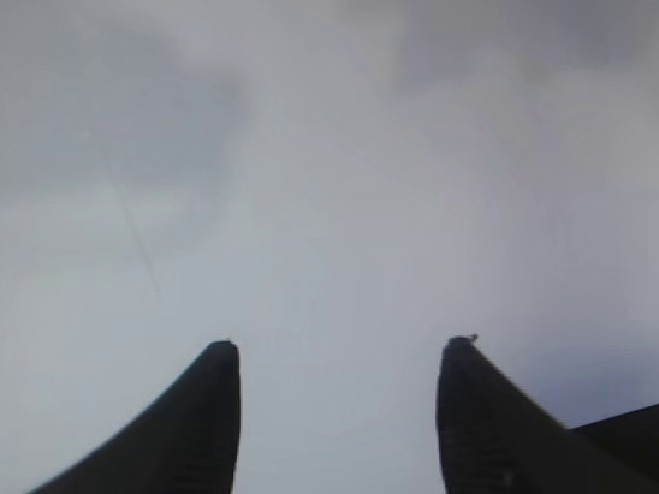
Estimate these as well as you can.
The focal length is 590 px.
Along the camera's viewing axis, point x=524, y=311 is 270 millimetres out.
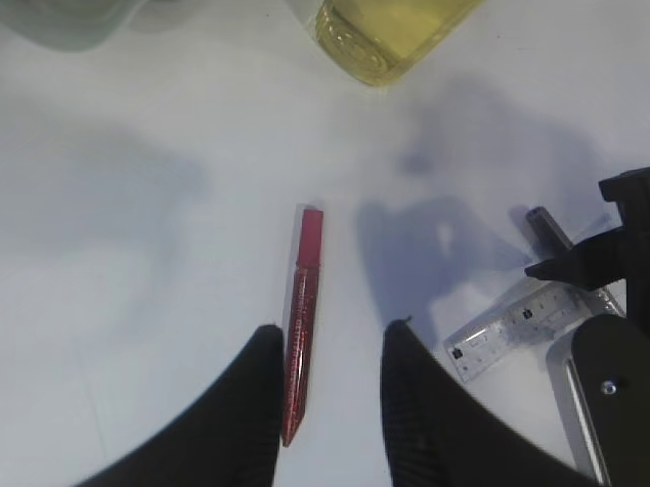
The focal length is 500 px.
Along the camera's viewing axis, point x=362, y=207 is 293 millimetres out.
